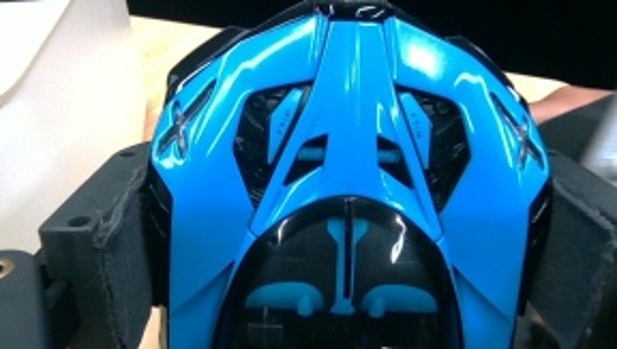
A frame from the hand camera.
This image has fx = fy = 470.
Distance of pixel (435, 251) from the lens, in centimetres? Roughly is fine.
8 cm

Between pixel (345, 347) and pixel (435, 251), how far is it, in centimetres? Roughly is fine.
2 cm

Measure pixel (356, 101) to pixel (596, 112), straight line. Give it in centimetres. Roughly is fine.
10 cm

